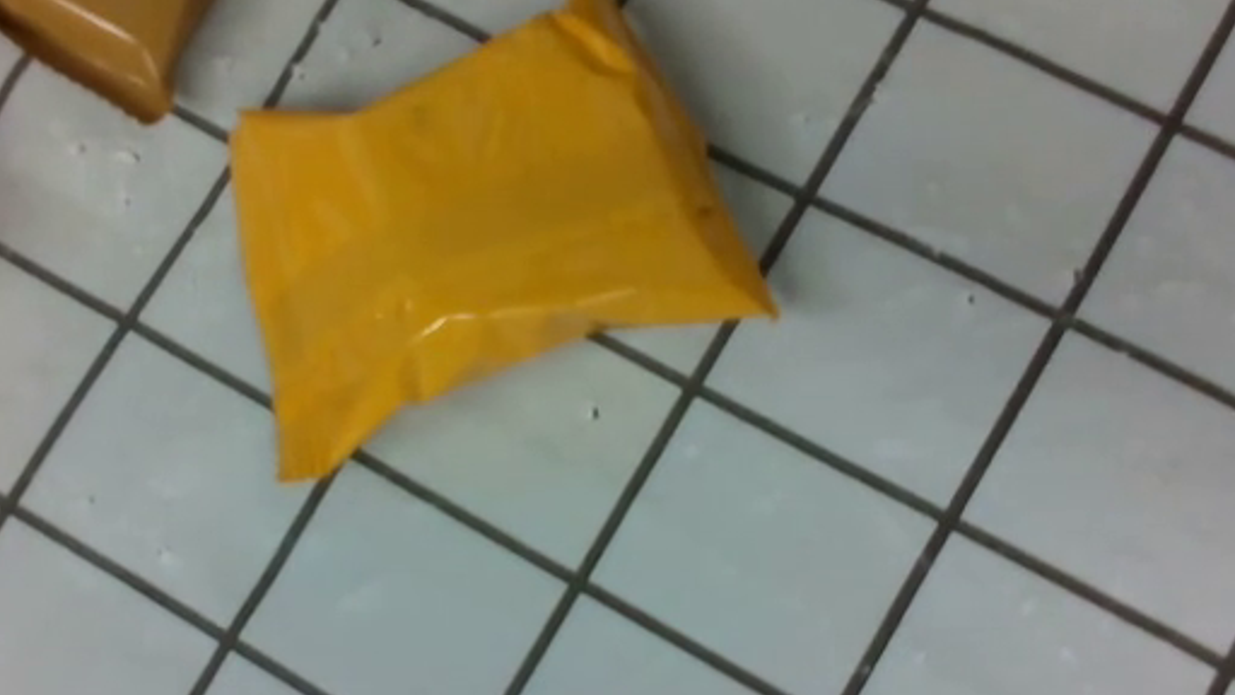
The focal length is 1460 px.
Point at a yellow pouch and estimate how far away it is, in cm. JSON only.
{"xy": [517, 206], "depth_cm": 24.1}
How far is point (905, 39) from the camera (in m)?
0.27
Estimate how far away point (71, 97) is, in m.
0.28
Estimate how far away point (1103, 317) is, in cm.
25.2
